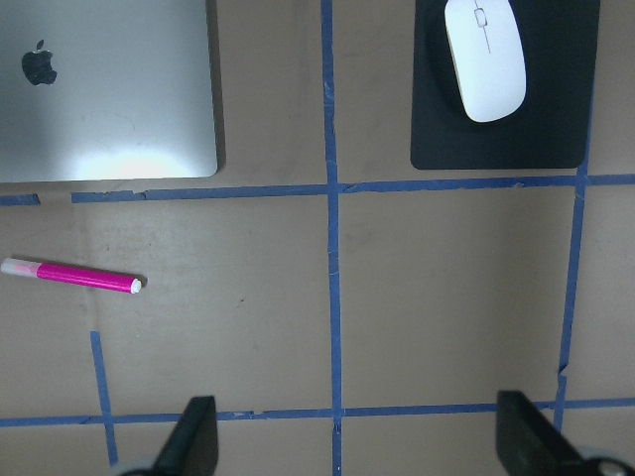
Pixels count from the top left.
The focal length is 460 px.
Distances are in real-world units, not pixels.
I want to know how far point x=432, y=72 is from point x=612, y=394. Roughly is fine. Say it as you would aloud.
thirty-nine centimetres
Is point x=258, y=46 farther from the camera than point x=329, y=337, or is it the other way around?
point x=329, y=337
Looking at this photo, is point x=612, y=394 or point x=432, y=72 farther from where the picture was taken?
point x=612, y=394
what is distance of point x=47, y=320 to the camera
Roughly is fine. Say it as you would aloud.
forty-seven centimetres
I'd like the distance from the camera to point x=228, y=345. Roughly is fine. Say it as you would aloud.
forty-eight centimetres
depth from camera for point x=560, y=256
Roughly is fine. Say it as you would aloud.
forty-six centimetres
